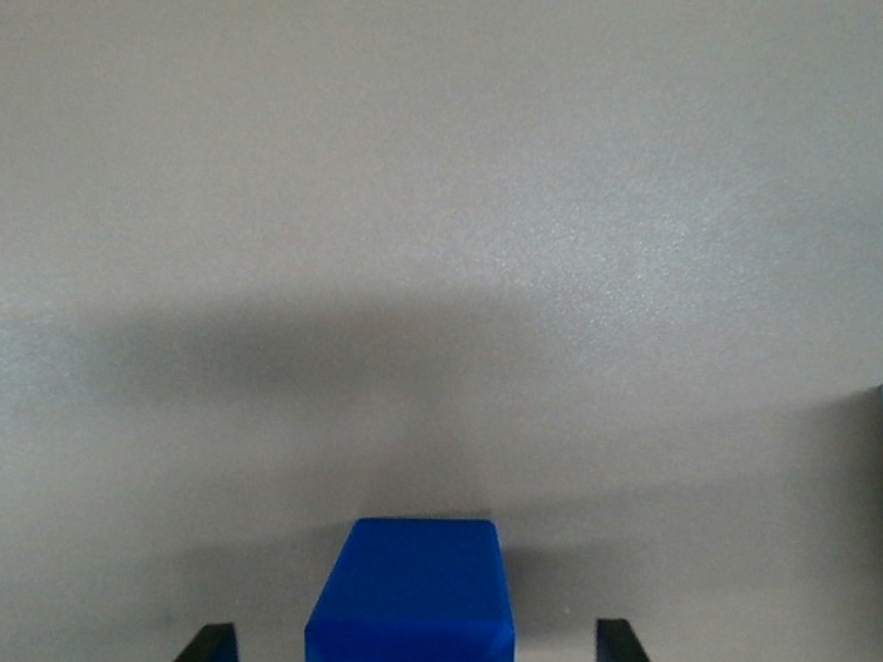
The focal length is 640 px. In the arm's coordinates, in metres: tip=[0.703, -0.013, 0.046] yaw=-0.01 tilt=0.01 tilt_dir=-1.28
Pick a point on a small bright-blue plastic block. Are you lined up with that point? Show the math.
Small bright-blue plastic block: at (409, 636)
Where the gripper would land: (422, 620)
Error right in the picture ≈ -0.001 m
Error up in the picture ≈ 0.007 m, after correcting for the viewing angle (in raw pixels, the point is below the landing spot)
Picture right, in the arm's axes = (cos(yaw), sin(yaw)) = (cos(-0.01), sin(-0.01)) = (1.000, -0.010)
Picture up, in the arm's axes = (-sin(yaw), cos(yaw)) = (0.010, 1.000)
Move = error right × picture right + error up × picture up = -0.001 × (1.000, -0.010) + 0.007 × (0.010, 1.000) = (-0.001, 0.007) m
Target = tip + move = (0.703, -0.013) + (-0.001, 0.007) = (0.702, -0.006) m
Distance to move = √((-0.001)² + 0.007²) = 0.007 m
Lined up (within 0.02 m)? 0.007 < 0.02, so yes
